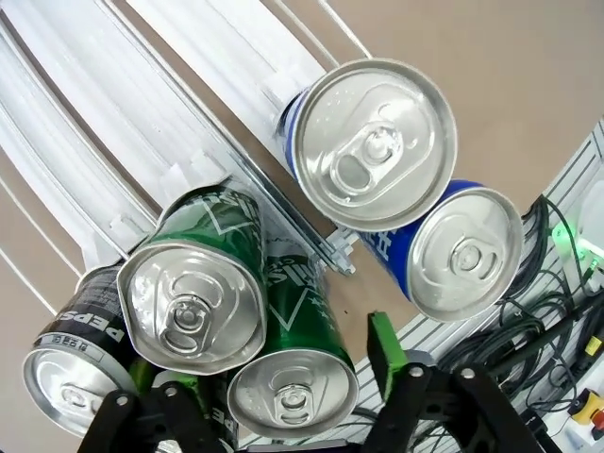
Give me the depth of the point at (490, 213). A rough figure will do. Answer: About 11 centimetres
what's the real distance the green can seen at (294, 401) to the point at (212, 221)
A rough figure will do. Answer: About 7 centimetres
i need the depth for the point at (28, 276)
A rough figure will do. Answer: About 23 centimetres
